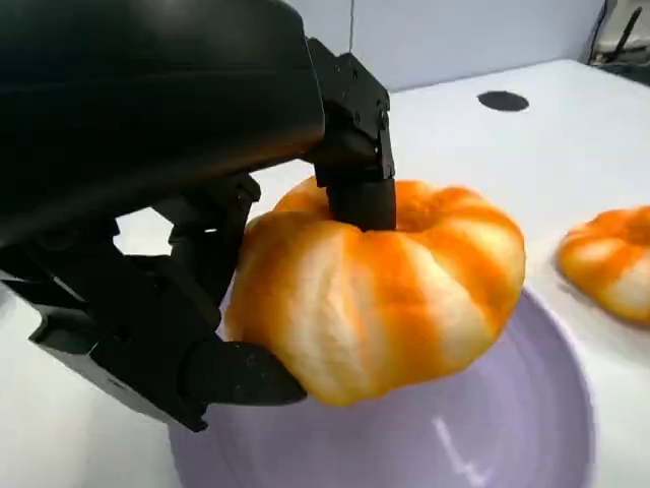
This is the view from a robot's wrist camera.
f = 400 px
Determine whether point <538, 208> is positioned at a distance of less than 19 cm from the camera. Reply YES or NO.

NO

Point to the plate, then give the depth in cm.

<507, 436>, 18.3 cm

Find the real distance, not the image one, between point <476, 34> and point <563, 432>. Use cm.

42.8 cm

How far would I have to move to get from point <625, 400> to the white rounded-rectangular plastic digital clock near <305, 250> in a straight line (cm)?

No white rounded-rectangular plastic digital clock visible

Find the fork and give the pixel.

Not in this picture

